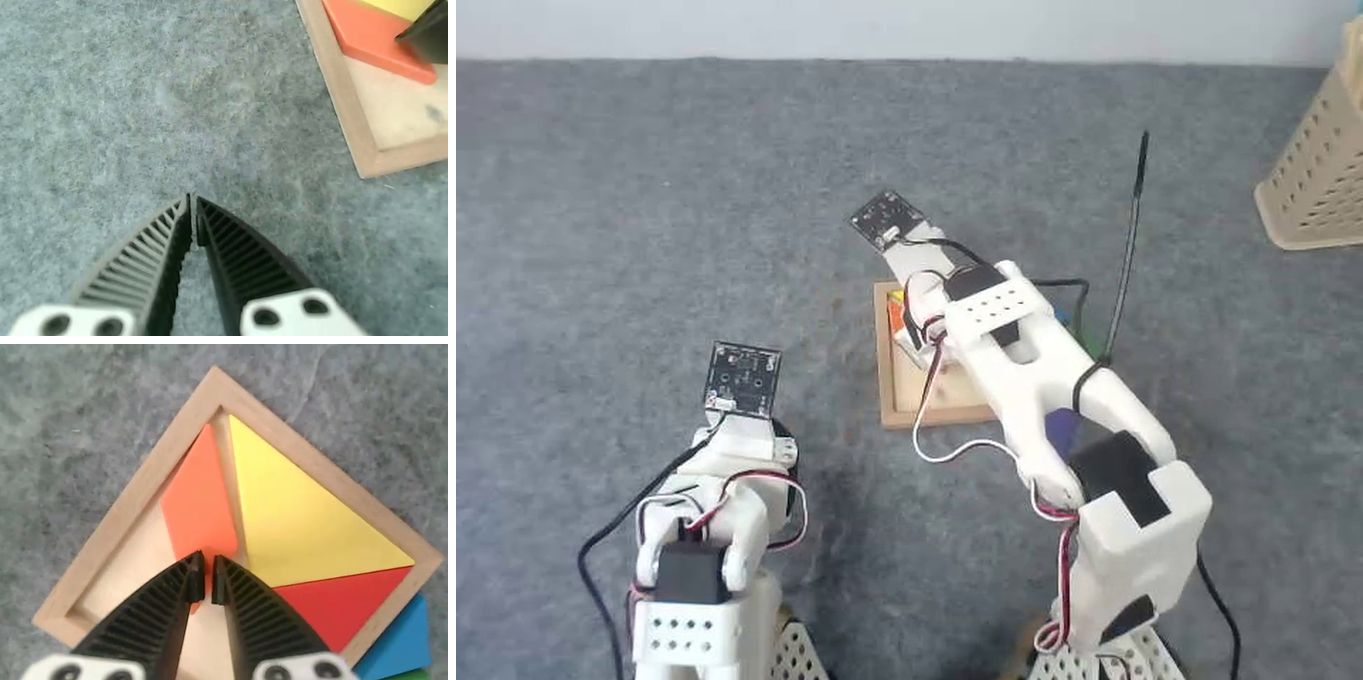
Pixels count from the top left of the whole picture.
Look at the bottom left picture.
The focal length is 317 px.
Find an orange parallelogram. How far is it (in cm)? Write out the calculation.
Pixel: (199, 512)
Edge pixels: (160, 505), (226, 489)
Size in the image = √((226 − 160)² + (505 − 489)²) = 68 px
Actual size ≈ 2.8 cm
Distance = focal length × actual size / size in the image = 317 × 2.8 / 68 = 13.1 cm
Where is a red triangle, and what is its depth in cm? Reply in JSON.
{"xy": [343, 603], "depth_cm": 13.9}
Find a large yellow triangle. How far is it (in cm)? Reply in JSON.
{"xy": [294, 519], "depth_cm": 13.2}
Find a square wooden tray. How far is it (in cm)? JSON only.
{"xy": [134, 508], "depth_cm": 13.0}
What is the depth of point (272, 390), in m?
0.127
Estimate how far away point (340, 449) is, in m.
0.133
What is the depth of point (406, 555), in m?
0.137
